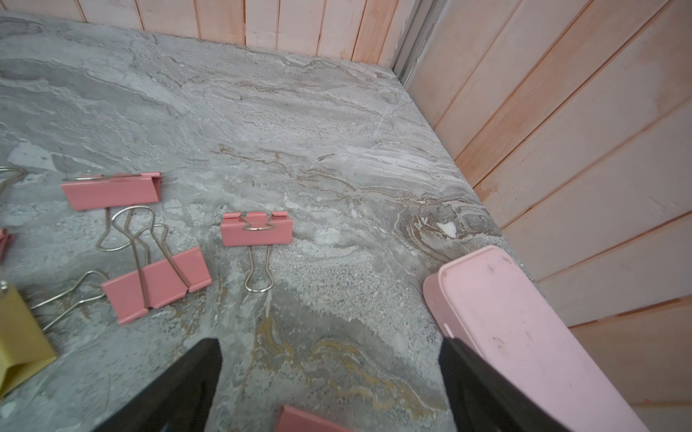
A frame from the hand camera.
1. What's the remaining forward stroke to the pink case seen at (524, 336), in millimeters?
In the gripper's forward direction, the gap from the tips to the pink case seen at (524, 336) measures 55 millimeters.
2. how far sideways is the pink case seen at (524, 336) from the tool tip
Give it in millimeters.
Taken left-right from the claw, the pink case seen at (524, 336) is located 135 millimeters right.
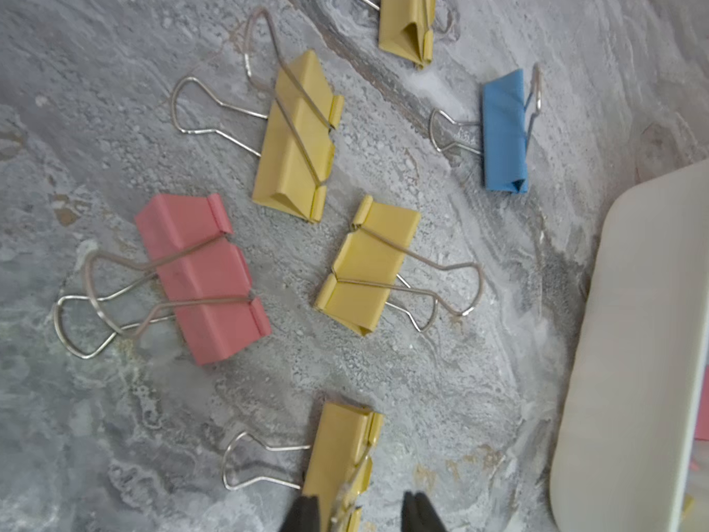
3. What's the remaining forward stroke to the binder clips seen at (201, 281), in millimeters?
In the gripper's forward direction, the gap from the tips to the binder clips seen at (201, 281) measures 39 millimeters.
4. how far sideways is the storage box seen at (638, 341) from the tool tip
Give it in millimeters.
Taken left-right from the claw, the storage box seen at (638, 341) is located 142 millimeters right.
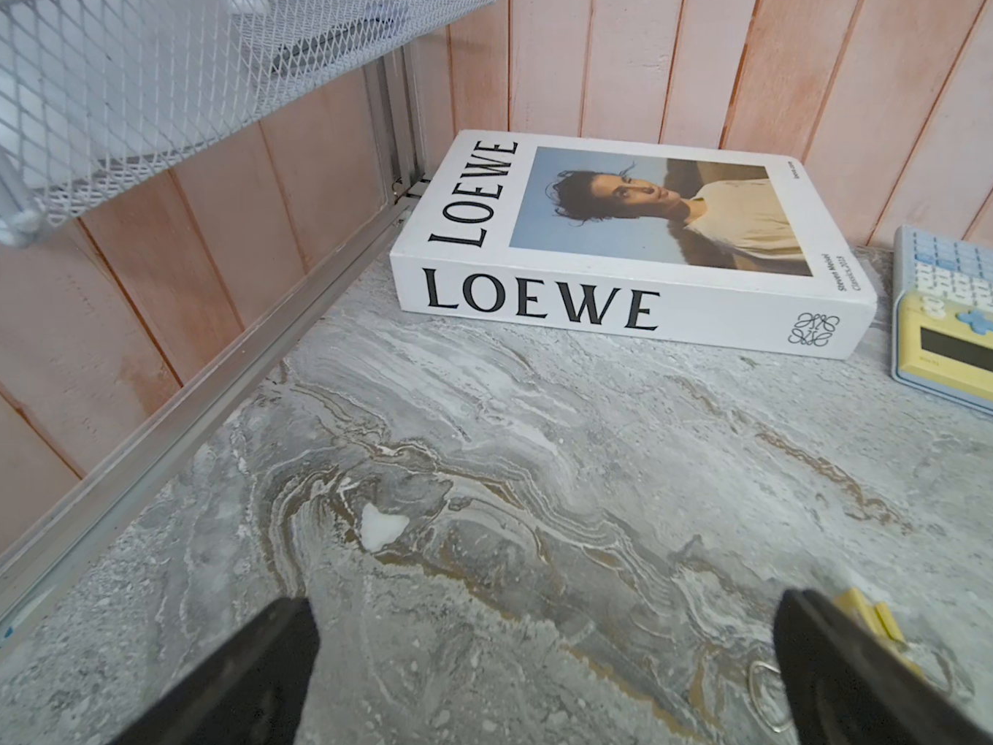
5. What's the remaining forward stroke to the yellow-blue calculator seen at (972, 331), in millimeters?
In the gripper's forward direction, the gap from the tips to the yellow-blue calculator seen at (972, 331) measures 189 millimeters.
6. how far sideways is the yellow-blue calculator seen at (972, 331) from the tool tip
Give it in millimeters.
Taken left-right from the claw, the yellow-blue calculator seen at (972, 331) is located 246 millimeters right.
